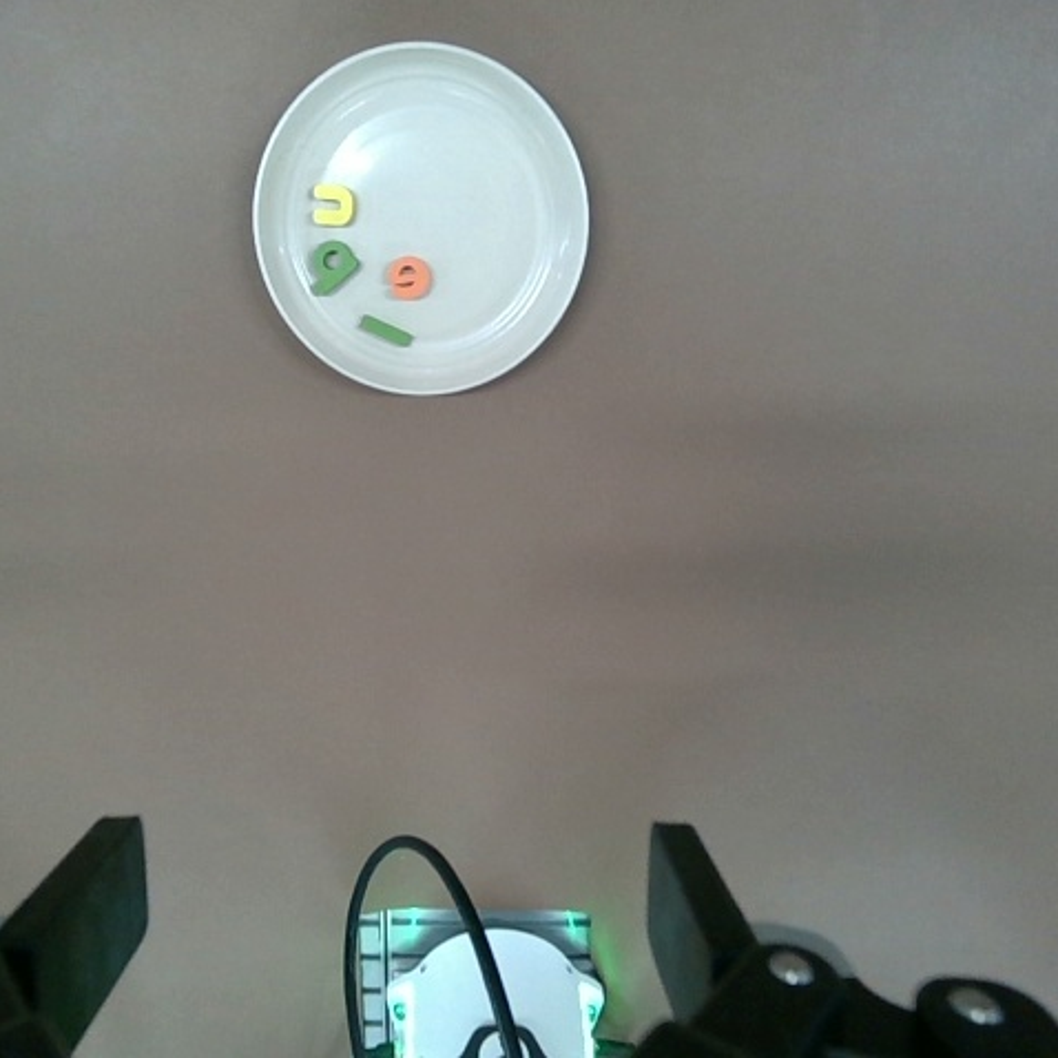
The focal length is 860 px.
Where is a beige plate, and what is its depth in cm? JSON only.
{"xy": [501, 151], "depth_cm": 51.0}
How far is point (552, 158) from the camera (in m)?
0.50
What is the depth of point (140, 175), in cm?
51.8
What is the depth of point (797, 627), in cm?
62.0
